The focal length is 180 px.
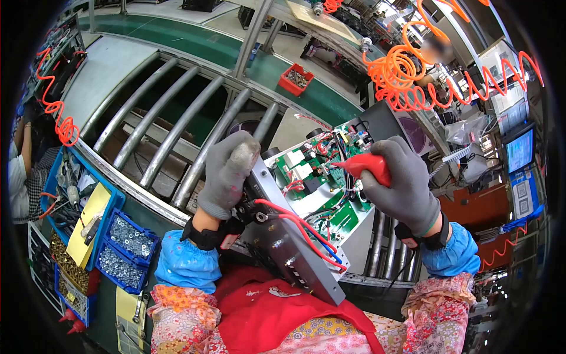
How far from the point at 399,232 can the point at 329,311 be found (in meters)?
0.174

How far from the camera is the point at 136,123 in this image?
2.311 feet

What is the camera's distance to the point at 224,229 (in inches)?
10.77

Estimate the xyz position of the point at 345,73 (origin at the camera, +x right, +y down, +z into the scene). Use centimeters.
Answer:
(44.3, -73.3, 113.0)

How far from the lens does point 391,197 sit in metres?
0.197

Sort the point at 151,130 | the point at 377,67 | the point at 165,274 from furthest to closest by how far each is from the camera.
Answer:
the point at 151,130 → the point at 377,67 → the point at 165,274

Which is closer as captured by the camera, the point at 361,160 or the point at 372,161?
the point at 372,161

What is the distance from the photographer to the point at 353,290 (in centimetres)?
150.2

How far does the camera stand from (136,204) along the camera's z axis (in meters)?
0.410

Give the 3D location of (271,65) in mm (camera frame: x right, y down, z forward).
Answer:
(-75, -611, 901)

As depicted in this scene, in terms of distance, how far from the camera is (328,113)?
2.980ft

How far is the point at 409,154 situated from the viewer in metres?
0.185

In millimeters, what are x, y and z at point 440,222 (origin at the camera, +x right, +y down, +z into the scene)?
(230, 73, 187)

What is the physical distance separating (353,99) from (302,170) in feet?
3.302

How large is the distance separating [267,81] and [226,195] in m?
0.811

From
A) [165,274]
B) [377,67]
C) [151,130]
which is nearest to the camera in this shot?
[165,274]

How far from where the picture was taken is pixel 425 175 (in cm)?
18.6

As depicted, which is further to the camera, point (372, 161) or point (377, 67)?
point (377, 67)

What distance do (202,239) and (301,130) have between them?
0.626m

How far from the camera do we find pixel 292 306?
0.667 ft

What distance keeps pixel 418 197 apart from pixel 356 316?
0.662ft

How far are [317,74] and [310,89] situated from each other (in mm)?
202

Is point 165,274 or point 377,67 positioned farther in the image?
point 377,67
